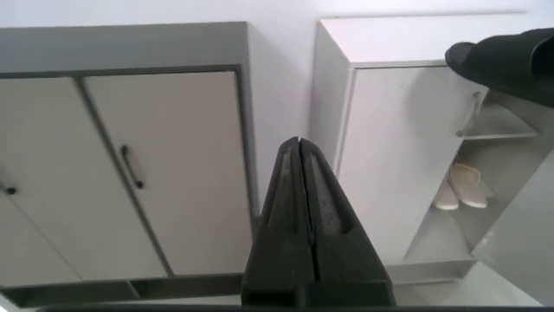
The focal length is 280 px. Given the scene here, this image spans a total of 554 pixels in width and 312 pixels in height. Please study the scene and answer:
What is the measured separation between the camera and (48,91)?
42.1 cm

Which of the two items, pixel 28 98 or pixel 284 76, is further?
pixel 284 76

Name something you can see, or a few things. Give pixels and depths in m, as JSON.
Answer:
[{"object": "black slippers", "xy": [510, 53], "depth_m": 0.270}]

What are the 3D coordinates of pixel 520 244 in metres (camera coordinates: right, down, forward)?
(0.601, 0.210, 0.696)

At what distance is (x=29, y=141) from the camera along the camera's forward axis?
479 millimetres

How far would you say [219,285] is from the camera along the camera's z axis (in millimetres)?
856

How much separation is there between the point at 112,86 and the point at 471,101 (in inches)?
21.96

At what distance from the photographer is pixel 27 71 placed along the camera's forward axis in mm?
405

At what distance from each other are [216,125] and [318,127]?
0.281 metres

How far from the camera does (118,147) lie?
48.7 cm

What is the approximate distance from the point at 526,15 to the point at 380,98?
0.516 meters

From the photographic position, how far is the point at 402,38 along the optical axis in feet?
1.622

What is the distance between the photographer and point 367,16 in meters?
0.623

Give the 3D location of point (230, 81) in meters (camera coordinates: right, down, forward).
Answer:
(-0.063, -0.111, 0.413)

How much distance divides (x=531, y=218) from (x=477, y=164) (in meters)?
0.187

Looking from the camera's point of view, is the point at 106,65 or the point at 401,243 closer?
the point at 106,65

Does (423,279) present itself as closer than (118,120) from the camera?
No

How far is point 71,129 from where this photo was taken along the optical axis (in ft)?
1.519
